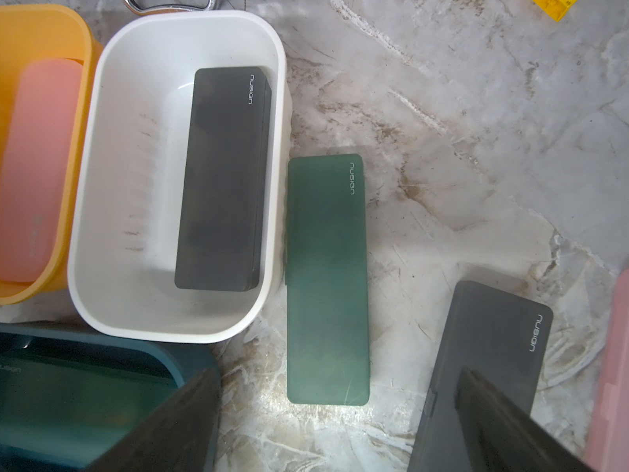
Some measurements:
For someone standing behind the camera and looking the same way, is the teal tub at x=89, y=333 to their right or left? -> left
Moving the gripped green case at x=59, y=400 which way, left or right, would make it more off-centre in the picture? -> left
